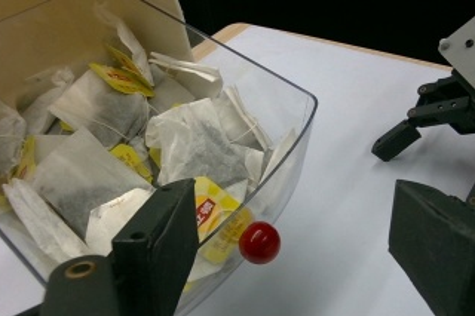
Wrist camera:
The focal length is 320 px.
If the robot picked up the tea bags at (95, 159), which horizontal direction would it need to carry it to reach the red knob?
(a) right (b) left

a

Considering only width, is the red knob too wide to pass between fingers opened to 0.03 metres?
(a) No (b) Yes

a

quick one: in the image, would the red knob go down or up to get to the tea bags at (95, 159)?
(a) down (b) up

b

